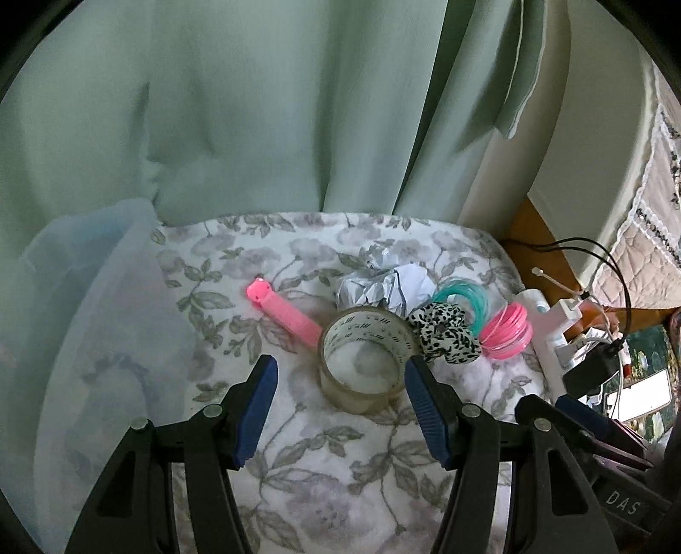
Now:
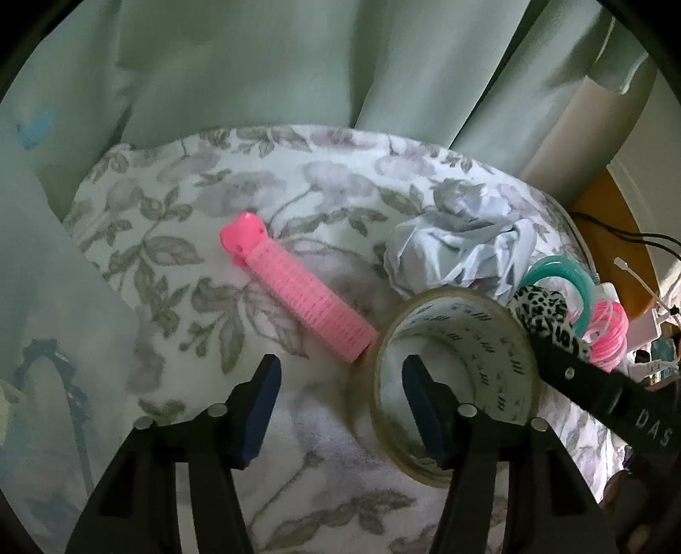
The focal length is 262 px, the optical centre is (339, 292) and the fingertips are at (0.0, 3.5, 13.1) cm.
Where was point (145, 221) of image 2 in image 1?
[190, 281]
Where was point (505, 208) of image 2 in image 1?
[396, 259]
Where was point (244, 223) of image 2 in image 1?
[258, 283]
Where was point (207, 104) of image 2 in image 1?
[221, 199]
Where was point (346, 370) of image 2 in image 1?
[316, 358]
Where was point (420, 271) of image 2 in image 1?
[347, 301]
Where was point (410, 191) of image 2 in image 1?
[360, 252]
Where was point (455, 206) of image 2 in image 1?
[368, 263]
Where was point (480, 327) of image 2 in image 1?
[388, 328]
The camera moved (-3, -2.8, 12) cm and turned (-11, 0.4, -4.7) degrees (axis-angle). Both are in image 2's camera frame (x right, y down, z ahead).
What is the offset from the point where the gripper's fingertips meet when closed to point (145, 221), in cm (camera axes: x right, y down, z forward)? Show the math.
Same point in image 1: (190, 281)
Lens distortion: too large to triangulate
Depth by eye ~ 16.7 cm
Right of the camera ~ -16.0 cm
Down from the camera ~ -5.9 cm
From the fingertips = (right, down, depth) - fingertips = (-16.0, -5.9, 16.7) - (0.0, 3.5, 13.1) = (-16.0, -9.4, 3.6) cm
Would the fingertips close on that exact spot? no
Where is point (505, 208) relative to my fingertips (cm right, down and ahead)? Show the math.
Same point in image 1: (396, 259)
Lens distortion: too large to triangulate
Depth by eye ~ 11.1 cm
Right of the camera ~ 8.6 cm
Down from the camera ~ -4.4 cm
From the fingertips = (right, down, depth) - fingertips = (8.6, -4.4, 11.1) - (0.0, 3.5, 13.1) = (8.6, -7.9, -2.0) cm
Would the fingertips close on that exact spot? no
